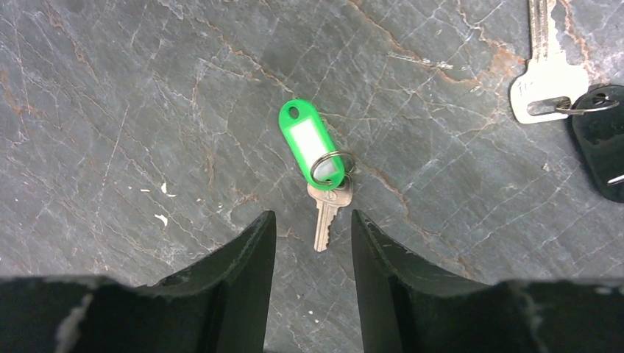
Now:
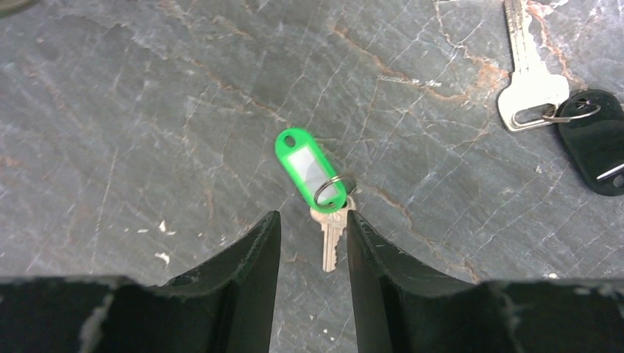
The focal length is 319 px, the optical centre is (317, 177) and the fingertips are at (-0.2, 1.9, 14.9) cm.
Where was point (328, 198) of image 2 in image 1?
[325, 175]
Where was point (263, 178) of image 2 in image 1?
[264, 148]
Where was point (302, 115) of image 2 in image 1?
[308, 87]
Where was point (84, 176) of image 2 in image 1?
[95, 131]
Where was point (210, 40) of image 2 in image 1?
[225, 3]
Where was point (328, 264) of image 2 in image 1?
[320, 243]
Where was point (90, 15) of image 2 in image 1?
out of view
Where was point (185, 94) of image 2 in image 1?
[197, 56]
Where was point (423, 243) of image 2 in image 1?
[417, 233]
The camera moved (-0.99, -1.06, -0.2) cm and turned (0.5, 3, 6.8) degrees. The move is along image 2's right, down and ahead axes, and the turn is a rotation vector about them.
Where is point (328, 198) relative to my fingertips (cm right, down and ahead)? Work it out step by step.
Match in image 1: (325, 175)
Lens distortion: small
Corrected for the turn = (325, 175) rotated by (-0.5, -3, -6.8) degrees = (308, 178)
Parallax in x = 308 - 328 = -20 px
Pixels from centre = 308 - 317 = -9 px
Depth = (focal length · move right - pixels from centre · move ahead) / parallax = (319 · (-0.99) - (-9) · (-0.2)) / (-20) = (-315.81 - 1.8) / (-20) = -317.61 / (-20) = 15.9 cm
Right of the camera = (x - centre x) · depth / focal length = (328 - 317) · 15.9 / 319 = 0.5 cm
Down from the camera = (y - centre y) · depth / focal length = (198 - 177) · 15.9 / 319 = 1.0 cm
Offset = (right, down, depth) - fingertips = (0.5, 1.0, 15.9) - (-0.2, 1.9, 14.9) = (0.7, -0.9, 1.0) cm
Between the fingers? maybe
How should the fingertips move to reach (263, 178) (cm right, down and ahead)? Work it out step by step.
Match in image 1: (264, 148)
Lens distortion: small
Corrected for the turn = (264, 148) rotated by (-0.5, -3, -6.8) degrees = (244, 158)
Parallax in y = 158 - 178 = -20 px
Pixels from centre = 158 - 177 = -19 px
Depth = (focal length · move down - pixels from centre · move ahead) / parallax = (319 · (-1.06) - (-19) · (-0.2)) / (-20) = (-338.14 - 3.8) / (-20) = -341.94 / (-20) = 17.1 cm
Right of the camera = (x - centre x) · depth / focal length = (263 - 317) · 17.1 / 319 = -2.9 cm
Down from the camera = (y - centre y) · depth / focal length = (178 - 177) · 17.1 / 319 = 0.1 cm
Offset = (right, down, depth) - fingertips = (-2.9, 0.1, 17.1) - (-0.2, 1.9, 14.9) = (-2.7, -1.8, 2.2) cm
Between the fingers? no
